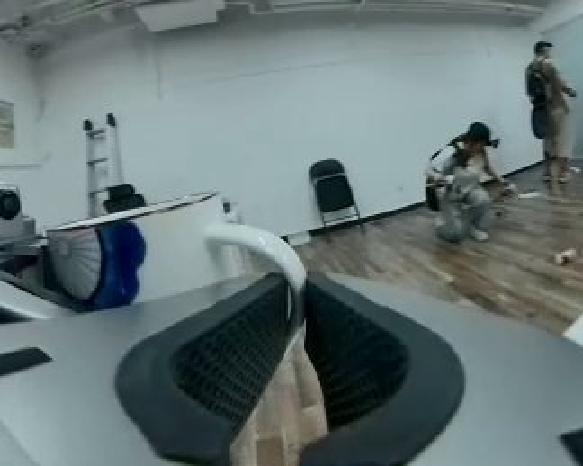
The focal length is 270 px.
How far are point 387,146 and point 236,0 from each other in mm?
2645

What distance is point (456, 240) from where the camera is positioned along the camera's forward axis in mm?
2348

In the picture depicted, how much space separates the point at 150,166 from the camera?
3023 millimetres

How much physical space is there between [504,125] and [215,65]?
14.731ft

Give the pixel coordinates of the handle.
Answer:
[288,261]

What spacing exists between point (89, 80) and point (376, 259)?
3.971 metres

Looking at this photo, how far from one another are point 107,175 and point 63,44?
1999 mm

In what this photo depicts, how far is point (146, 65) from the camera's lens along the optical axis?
2698 millimetres

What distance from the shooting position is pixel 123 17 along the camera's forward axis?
7.887 feet

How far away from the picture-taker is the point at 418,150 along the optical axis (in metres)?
3.393

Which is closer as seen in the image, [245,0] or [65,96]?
[245,0]

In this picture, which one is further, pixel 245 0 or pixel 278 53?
pixel 278 53

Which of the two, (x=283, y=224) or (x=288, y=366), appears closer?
(x=288, y=366)

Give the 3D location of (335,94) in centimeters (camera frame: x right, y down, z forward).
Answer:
(57.1, -172.9, 309.9)

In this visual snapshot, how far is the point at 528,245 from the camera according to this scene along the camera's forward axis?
182.6 centimetres

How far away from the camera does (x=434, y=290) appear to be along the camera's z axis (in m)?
1.783

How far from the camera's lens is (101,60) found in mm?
2588

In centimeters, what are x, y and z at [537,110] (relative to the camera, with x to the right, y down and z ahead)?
(317.8, -129.4, 249.5)
